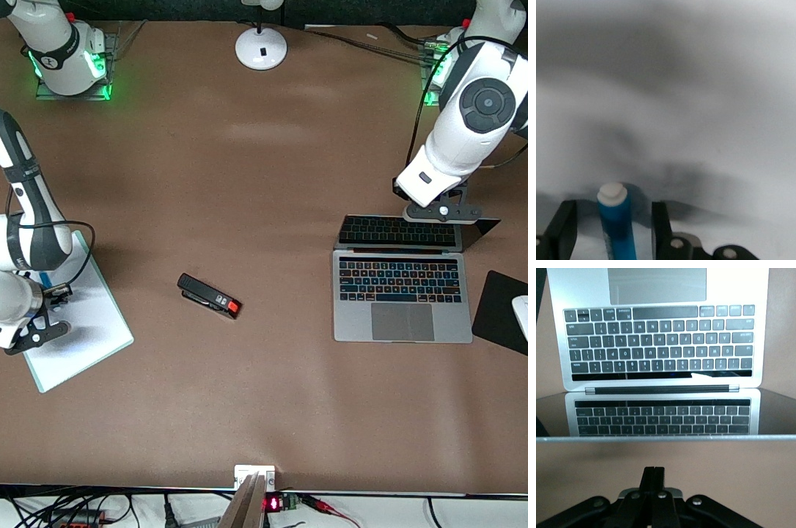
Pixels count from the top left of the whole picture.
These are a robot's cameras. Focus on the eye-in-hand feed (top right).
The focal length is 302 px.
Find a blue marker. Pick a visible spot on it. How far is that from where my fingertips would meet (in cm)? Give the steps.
Where the fingertips would meet: at (615, 220), depth ~ 16.4 cm
Blue marker: at (617, 238), depth ~ 15.1 cm
Ahead = object depth - fingertip depth = 15.1 - 16.4 = -1.3 cm
Right of the fingertips ~ 0.2 cm
Down from the fingertips ~ 0.5 cm
Total distance = sqrt(ahead**2 + right**2 + down**2) = sqrt((-1.3)**2 + 0.2**2 + 0.5**2) = 1.4 cm
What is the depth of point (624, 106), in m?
0.143
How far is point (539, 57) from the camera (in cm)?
13.6
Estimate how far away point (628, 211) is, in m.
0.151
